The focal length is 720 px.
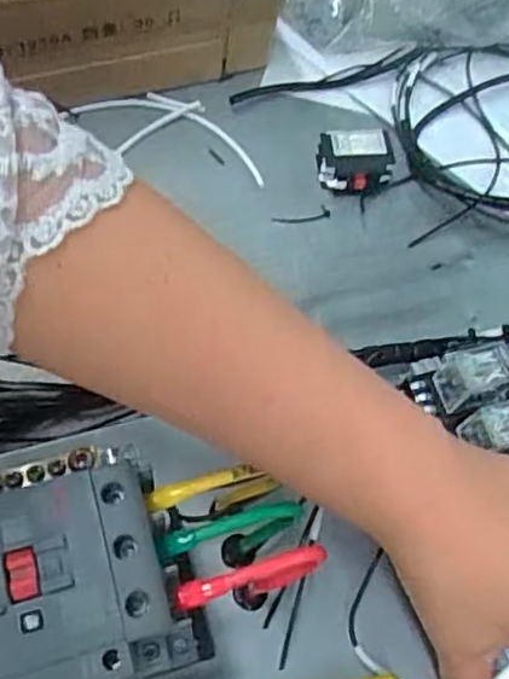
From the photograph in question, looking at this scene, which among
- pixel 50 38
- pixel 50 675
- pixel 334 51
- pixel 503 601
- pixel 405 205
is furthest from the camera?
pixel 334 51

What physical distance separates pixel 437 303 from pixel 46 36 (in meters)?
0.304

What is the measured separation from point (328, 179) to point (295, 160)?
2.9 centimetres

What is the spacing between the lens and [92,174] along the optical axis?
0.236 m

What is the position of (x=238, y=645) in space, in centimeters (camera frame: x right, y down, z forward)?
(-0.8, 14.9, 36.0)

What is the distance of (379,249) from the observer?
48.6 cm

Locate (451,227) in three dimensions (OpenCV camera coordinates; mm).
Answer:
(133, -76, 492)

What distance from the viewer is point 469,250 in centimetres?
49.0

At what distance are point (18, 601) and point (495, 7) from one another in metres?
0.564

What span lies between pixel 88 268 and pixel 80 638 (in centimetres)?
12.7

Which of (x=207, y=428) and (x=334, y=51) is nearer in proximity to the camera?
(x=207, y=428)

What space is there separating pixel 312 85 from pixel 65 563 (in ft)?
1.328

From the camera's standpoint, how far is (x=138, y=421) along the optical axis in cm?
40.3

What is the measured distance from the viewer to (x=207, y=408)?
0.268 metres

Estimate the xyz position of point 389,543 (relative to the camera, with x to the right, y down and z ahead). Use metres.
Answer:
(0.053, 0.080, 0.294)

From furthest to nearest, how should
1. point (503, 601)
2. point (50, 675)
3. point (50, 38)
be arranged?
point (50, 38)
point (503, 601)
point (50, 675)

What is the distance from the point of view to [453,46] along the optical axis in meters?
0.555

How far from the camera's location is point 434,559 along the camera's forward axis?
293 mm

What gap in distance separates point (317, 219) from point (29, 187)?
0.293m

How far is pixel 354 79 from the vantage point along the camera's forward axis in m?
0.546

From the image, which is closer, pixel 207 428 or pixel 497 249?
pixel 207 428

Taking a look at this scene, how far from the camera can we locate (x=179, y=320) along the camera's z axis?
247 millimetres

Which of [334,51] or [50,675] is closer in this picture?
[50,675]
